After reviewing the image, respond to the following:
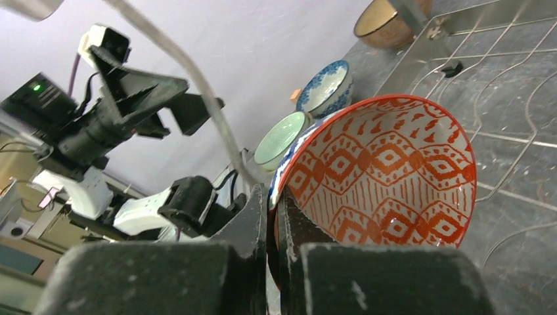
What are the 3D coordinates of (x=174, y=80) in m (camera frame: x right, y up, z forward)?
(-0.110, 0.083, 0.302)

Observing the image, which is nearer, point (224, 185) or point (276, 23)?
point (276, 23)

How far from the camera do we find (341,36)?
68.9 cm

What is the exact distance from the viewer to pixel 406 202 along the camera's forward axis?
0.167 metres

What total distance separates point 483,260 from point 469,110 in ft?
0.536

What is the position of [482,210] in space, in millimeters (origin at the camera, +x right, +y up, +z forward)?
(171, -43, 235)

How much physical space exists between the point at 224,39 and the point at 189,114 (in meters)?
0.332

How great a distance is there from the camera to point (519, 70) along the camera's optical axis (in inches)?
11.22

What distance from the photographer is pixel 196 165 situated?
2.598 ft

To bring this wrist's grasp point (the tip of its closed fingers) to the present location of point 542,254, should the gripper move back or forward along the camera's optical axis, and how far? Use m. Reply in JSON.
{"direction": "forward", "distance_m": 0.042}

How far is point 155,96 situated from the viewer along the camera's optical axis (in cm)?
30.3

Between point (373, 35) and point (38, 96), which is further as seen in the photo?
point (373, 35)

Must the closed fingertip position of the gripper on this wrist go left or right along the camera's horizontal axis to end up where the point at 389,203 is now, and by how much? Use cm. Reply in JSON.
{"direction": "right", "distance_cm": 6.8}

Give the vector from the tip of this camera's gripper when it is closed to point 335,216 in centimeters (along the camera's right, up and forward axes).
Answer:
(3.6, -1.7, 1.5)

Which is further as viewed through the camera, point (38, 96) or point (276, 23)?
point (276, 23)

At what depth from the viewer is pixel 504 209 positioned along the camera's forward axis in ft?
0.733

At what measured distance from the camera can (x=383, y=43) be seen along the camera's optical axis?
0.459 m

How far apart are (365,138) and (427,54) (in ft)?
0.942

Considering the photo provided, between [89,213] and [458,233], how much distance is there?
2.049 ft

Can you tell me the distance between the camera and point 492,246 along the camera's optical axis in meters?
0.215

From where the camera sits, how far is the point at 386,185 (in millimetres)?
168

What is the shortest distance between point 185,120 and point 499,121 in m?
0.364

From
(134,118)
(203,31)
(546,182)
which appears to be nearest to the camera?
(546,182)

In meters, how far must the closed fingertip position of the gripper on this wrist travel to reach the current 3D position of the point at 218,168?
0.680

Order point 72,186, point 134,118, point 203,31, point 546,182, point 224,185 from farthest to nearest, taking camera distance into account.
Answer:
point 224,185 > point 203,31 > point 72,186 > point 134,118 > point 546,182

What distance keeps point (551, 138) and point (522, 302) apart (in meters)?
0.134

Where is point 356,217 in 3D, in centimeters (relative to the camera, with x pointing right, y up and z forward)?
(4.7, -3.5, 16.8)
